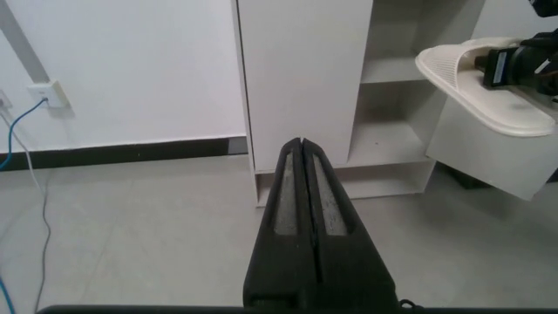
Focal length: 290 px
(1) What depth would a depth sensor at the camera report for the spot at pixel x=389, y=187? Use a full sentence.
Solution: The spot at pixel x=389, y=187 appears at a camera distance of 810 millimetres.
(2) Quick one: the spot at pixel x=214, y=298 or the spot at pixel x=478, y=180, which is farther out from the camera? Use a full sentence.
Solution: Out of the spot at pixel x=478, y=180 and the spot at pixel x=214, y=298, the one further from the camera is the spot at pixel x=478, y=180.
(3) How far does the spot at pixel x=389, y=187 sit from the spot at pixel x=65, y=191? Use a full sentence.
Solution: The spot at pixel x=65, y=191 and the spot at pixel x=389, y=187 sit about 934 millimetres from each other.
(4) Give me the range from the camera to the spot at pixel x=65, y=191. Use a full sentence.
Solution: From where the picture was taken, the spot at pixel x=65, y=191 is about 826 millimetres away.
